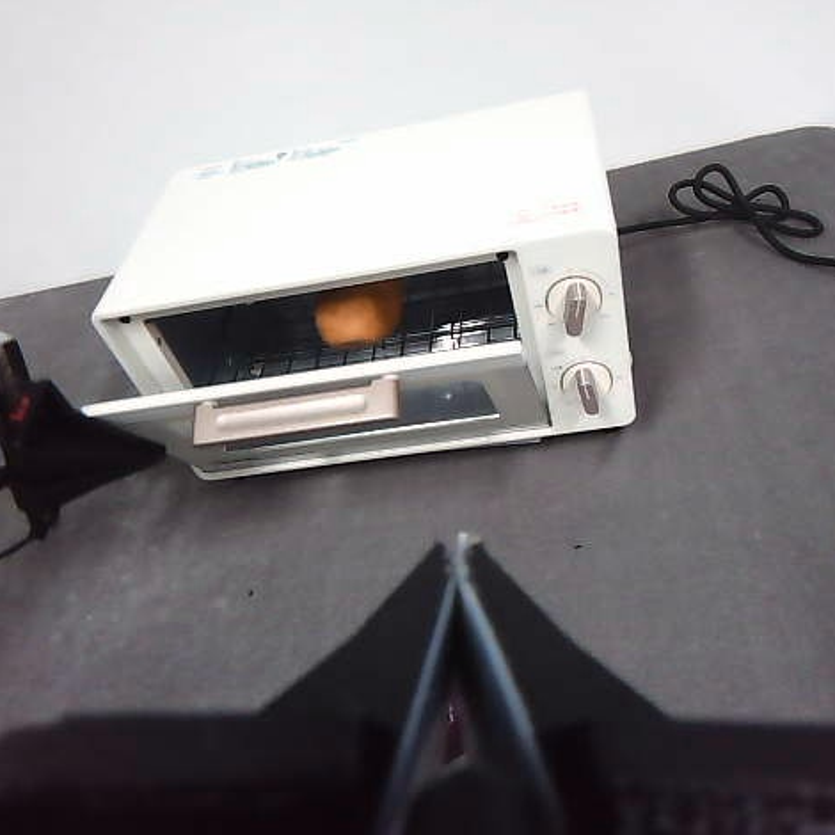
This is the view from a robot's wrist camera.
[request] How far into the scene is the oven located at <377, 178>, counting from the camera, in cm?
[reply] About 60.4 cm.
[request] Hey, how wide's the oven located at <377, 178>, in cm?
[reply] About 35.8 cm.
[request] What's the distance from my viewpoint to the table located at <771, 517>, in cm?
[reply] About 55.7 cm.
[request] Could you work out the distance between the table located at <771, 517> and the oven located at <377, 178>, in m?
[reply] About 0.377 m.
